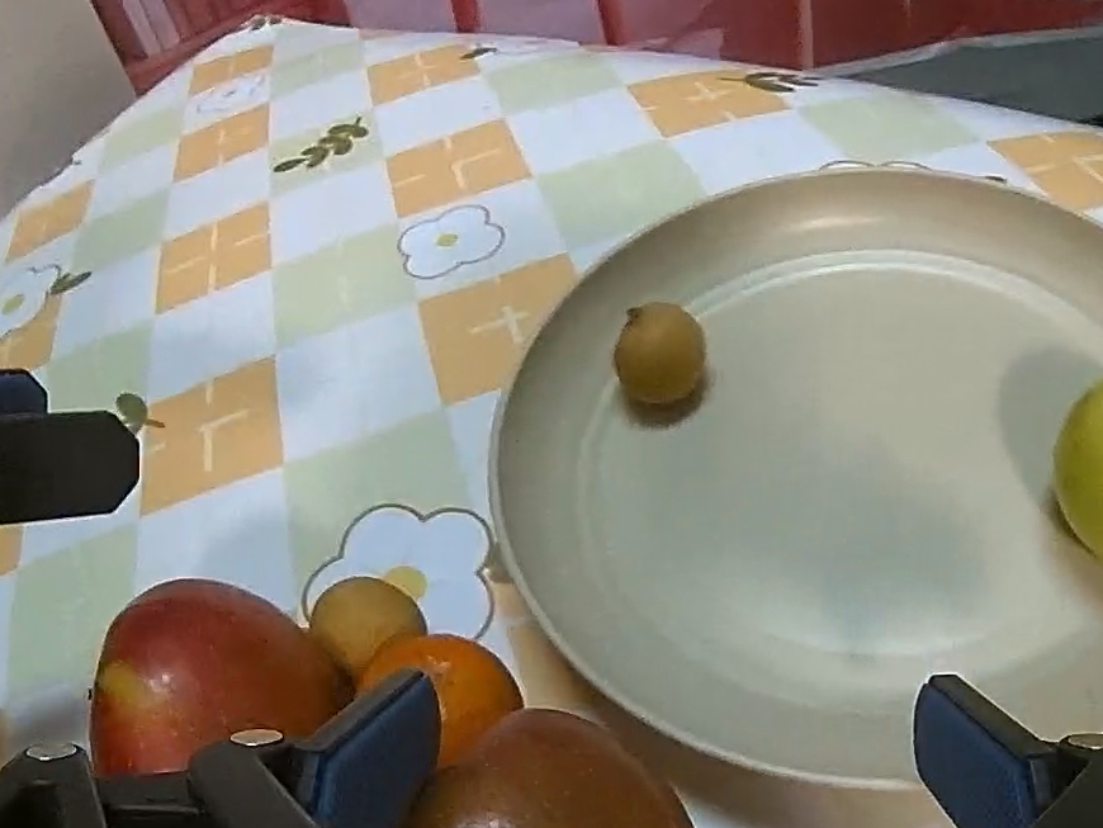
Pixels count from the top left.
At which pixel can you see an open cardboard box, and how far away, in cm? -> Not in the image
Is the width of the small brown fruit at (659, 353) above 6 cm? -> No
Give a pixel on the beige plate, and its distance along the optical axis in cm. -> (850, 701), 20.6 cm
